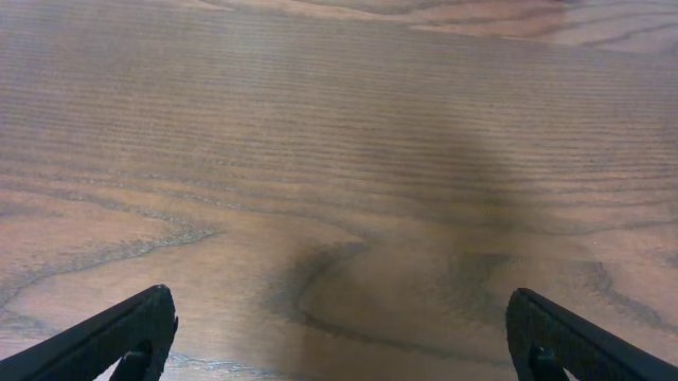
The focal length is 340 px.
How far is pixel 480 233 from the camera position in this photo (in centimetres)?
19.5

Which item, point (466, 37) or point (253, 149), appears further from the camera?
point (466, 37)

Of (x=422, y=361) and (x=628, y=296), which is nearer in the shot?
(x=422, y=361)

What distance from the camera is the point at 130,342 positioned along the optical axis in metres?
0.077

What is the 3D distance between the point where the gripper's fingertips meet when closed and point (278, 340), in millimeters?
83

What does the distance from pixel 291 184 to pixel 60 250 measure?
12.4cm

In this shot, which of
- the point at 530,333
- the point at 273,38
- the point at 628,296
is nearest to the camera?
the point at 530,333

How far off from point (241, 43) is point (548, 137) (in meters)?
0.224

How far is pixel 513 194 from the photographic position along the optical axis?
20.8cm

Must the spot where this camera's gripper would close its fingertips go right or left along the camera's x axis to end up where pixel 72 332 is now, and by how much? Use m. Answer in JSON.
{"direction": "left", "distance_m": 0.051}

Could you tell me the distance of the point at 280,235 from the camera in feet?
0.613

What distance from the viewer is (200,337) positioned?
0.162 meters

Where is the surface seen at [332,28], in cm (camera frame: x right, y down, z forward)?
(-0.3, -12.3, 26.2)

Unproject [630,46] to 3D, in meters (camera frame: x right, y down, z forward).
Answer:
(0.239, -0.116, 0.276)

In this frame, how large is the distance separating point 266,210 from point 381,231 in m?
0.066

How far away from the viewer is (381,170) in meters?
0.209

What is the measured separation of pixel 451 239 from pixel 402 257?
31 millimetres

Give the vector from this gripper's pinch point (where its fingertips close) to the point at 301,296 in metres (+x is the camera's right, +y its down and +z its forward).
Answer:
(-0.017, 0.020, 0.079)

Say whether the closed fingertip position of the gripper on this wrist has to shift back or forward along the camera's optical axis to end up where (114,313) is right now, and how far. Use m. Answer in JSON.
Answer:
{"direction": "back", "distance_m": 0.020}

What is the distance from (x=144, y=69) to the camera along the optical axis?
0.233m

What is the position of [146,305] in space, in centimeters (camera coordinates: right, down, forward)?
(-4.6, 2.8, 8.3)

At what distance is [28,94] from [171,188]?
121 mm

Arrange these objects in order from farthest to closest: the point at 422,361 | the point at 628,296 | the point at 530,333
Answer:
the point at 628,296 → the point at 422,361 → the point at 530,333

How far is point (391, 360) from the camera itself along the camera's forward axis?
0.163m

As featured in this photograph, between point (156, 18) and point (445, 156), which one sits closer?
point (445, 156)

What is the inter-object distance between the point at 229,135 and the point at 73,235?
98 mm

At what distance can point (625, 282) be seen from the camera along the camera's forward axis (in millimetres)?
188
